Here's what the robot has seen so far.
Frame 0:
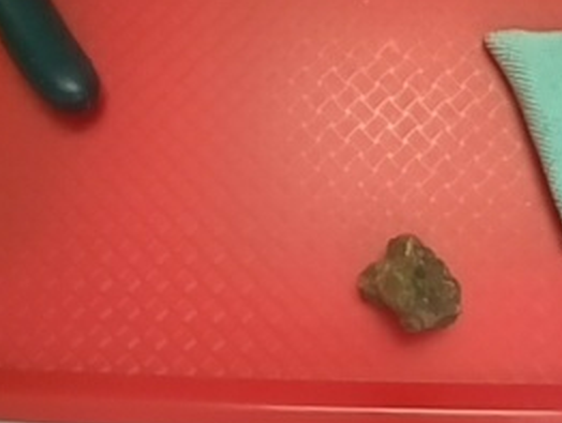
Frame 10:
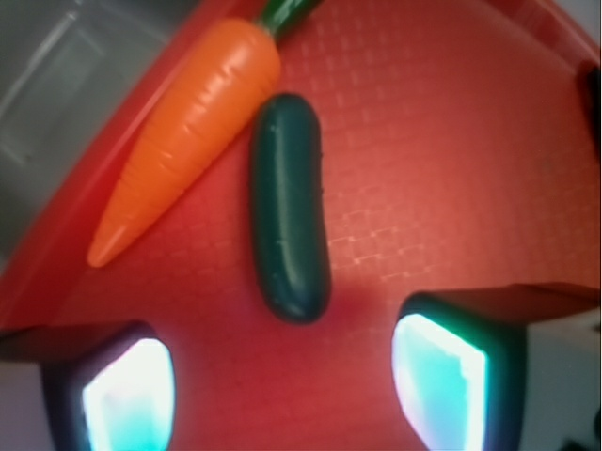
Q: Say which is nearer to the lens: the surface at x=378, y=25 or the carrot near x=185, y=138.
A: The carrot near x=185, y=138.
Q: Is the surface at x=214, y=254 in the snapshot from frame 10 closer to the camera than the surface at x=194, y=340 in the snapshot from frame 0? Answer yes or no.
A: Yes.
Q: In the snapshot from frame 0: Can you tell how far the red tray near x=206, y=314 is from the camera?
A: Approximately 0.285 metres.
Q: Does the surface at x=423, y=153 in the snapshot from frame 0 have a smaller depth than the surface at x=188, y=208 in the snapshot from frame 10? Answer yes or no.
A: No.
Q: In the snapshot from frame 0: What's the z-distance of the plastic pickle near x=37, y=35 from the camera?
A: Approximately 0.286 metres.
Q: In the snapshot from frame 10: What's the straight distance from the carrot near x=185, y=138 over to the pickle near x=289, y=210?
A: Approximately 0.040 metres.
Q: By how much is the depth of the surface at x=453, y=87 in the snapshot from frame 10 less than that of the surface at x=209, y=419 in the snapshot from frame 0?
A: 0.152 metres.
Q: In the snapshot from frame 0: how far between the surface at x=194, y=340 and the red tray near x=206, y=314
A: Approximately 0.011 metres.
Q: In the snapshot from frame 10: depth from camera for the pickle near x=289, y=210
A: Approximately 0.092 metres.
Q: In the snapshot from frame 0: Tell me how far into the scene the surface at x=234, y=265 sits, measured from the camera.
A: Approximately 0.286 metres.
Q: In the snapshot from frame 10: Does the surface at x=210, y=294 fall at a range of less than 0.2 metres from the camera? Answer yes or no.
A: Yes.
